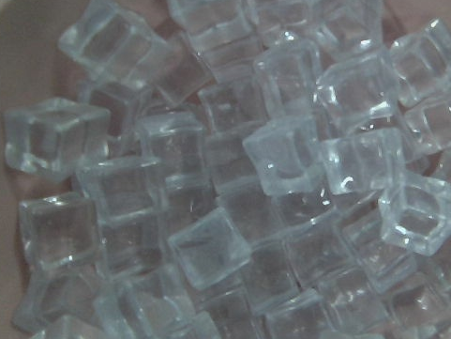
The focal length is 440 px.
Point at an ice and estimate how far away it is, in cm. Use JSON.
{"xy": [53, 133], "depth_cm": 13.4}
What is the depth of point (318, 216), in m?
0.174
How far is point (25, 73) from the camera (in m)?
0.132
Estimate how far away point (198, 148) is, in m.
0.166
